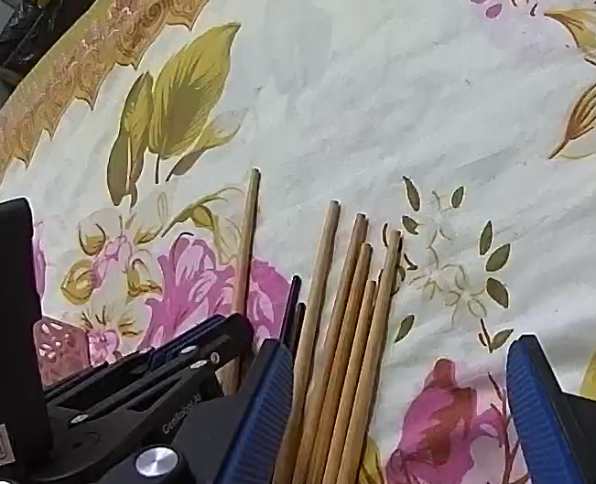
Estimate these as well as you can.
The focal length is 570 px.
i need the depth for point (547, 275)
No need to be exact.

20 centimetres

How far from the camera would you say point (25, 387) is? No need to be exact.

16 centimetres

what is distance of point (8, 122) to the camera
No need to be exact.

60 centimetres

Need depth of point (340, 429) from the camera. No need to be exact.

23 centimetres

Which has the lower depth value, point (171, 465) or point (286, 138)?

point (171, 465)

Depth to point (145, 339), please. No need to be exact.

34 centimetres

